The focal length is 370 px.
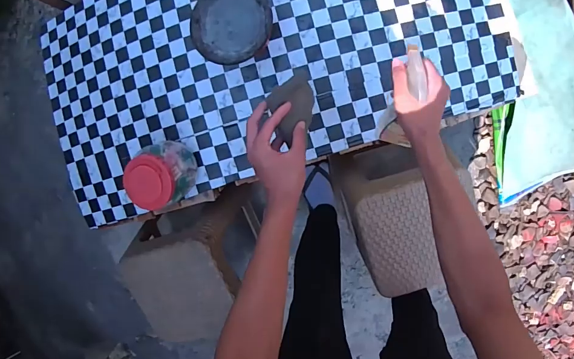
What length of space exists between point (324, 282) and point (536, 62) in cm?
97.2

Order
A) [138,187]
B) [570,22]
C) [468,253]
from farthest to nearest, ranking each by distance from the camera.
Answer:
[570,22] > [138,187] > [468,253]

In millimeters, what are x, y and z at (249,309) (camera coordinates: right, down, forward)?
(-51, 161, 444)

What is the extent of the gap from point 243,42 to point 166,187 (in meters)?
0.32

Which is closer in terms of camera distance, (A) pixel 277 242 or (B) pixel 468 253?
(B) pixel 468 253

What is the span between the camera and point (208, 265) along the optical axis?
83.5 cm

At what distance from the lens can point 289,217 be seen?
51.9 centimetres

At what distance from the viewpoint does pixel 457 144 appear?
1214 millimetres

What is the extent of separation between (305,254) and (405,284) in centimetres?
28.5

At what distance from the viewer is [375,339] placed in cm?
139.9

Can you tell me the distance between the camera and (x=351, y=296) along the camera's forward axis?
1.40 m

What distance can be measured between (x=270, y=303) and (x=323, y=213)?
0.76m

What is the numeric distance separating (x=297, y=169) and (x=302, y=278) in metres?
0.48

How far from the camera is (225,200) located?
1.06 metres

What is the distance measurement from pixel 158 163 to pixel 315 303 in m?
0.47

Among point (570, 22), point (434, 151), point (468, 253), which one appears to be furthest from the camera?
point (570, 22)

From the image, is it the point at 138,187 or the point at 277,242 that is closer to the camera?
the point at 277,242

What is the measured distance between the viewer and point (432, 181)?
48.2 cm

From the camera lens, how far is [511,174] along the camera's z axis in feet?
3.64

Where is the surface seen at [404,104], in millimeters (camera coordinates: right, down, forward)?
(164, -105, 496)

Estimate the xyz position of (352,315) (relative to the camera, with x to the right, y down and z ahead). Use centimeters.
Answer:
(24.5, 55.0, 140.9)

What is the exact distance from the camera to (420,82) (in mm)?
485
